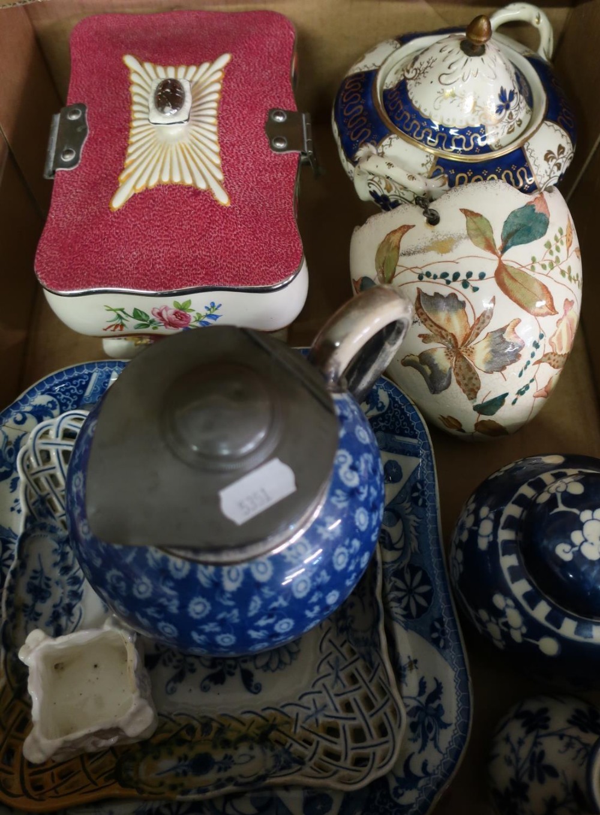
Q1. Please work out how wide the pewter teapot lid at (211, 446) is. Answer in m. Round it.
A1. approx. 0.11m

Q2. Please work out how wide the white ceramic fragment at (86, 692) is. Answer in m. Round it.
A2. approx. 0.08m

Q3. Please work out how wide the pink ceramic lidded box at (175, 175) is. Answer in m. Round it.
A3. approx. 0.15m

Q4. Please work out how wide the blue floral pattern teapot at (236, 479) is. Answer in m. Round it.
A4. approx. 0.13m

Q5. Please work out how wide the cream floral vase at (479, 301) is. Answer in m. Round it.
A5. approx. 0.15m

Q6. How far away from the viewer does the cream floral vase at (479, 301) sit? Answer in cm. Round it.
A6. approx. 53cm

